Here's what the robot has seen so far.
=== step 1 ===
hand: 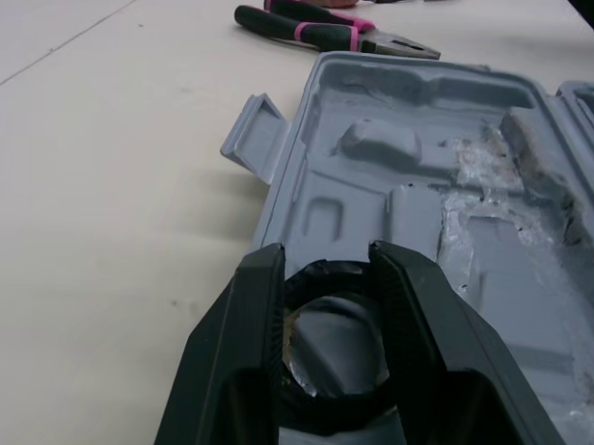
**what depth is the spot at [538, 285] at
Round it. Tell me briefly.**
Close to 12 centimeters.

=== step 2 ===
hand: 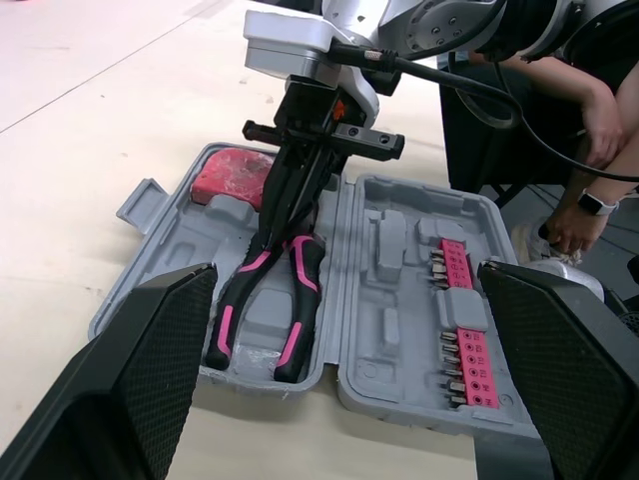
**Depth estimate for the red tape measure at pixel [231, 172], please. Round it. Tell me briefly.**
It's about 30 centimeters away.

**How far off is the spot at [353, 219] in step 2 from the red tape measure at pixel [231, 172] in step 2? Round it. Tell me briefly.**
Roughly 10 centimeters in a straight line.

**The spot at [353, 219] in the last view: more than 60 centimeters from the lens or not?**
nope

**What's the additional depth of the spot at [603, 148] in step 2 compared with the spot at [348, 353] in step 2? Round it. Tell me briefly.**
It's 60 centimeters deeper.

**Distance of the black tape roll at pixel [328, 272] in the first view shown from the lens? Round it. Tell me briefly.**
About 11 centimeters.

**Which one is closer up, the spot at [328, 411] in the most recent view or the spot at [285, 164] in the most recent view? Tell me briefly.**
The spot at [328, 411] in the most recent view is closest.

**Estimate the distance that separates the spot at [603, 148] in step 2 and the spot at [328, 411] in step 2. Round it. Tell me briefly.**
The distance is about 90 centimeters.

